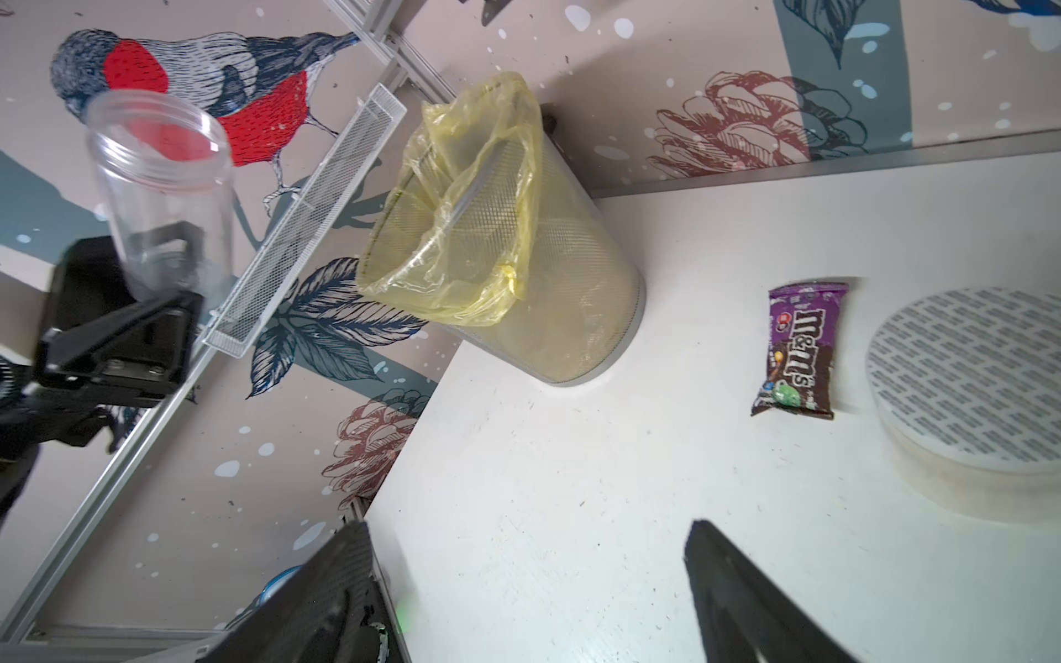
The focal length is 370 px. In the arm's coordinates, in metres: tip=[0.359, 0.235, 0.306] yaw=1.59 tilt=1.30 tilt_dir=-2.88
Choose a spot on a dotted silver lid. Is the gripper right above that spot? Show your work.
Dotted silver lid: at (963, 360)
Where the gripper would land: (805, 639)
Gap right in the image ≈ 0.134 m
Gap up in the image ≈ 0.084 m
Image right, in the arm's axes = (cos(yaw), sin(yaw)) = (cos(1.59), sin(1.59)) = (-0.019, 1.000)
Image up, in the arm's axes = (-sin(yaw), cos(yaw)) = (-1.000, -0.019)
Move = gap right × image right + gap up × image up = 0.134 × (-0.019, 1.000) + 0.084 × (-1.000, -0.019) = (-0.087, 0.132) m
Target = tip + move = (0.359, 0.235) + (-0.087, 0.132) = (0.272, 0.367) m
Distance to move = √((-0.087)² + 0.132²) = 0.158 m
Lined up (within 0.02 m)? 0.158 ≥ 0.02, so no
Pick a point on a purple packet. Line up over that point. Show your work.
Purple packet: at (804, 305)
Where the gripper would land: (805, 639)
Gap right in the image ≈ 0.102 m
Gap up in the image ≈ 0.217 m
Image right, in the arm's axes = (cos(yaw), sin(yaw)) = (cos(1.59), sin(1.59)) = (-0.019, 1.000)
Image up, in the arm's axes = (-sin(yaw), cos(yaw)) = (-1.000, -0.019)
Move = gap right × image right + gap up × image up = 0.102 × (-0.019, 1.000) + 0.217 × (-1.000, -0.019) = (-0.219, 0.098) m
Target = tip + move = (0.359, 0.235) + (-0.219, 0.098) = (0.140, 0.333) m
Distance to move = √((-0.219)² + 0.098²) = 0.240 m
Already lined up (within 0.02 m)? 0.240 ≥ 0.02, so no
